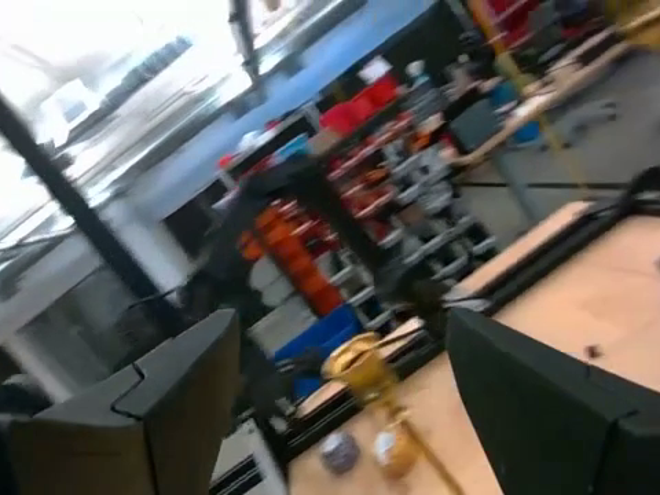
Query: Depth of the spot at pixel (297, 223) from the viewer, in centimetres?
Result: Around 253.6 centimetres
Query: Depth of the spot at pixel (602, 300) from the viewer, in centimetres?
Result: Around 64.4 centimetres
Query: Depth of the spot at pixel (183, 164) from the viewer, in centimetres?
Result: Around 470.4 centimetres
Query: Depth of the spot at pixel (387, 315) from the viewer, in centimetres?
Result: Around 242.3 centimetres
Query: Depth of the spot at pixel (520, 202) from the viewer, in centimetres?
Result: Around 272.5 centimetres
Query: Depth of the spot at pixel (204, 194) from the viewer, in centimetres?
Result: Around 458.6 centimetres
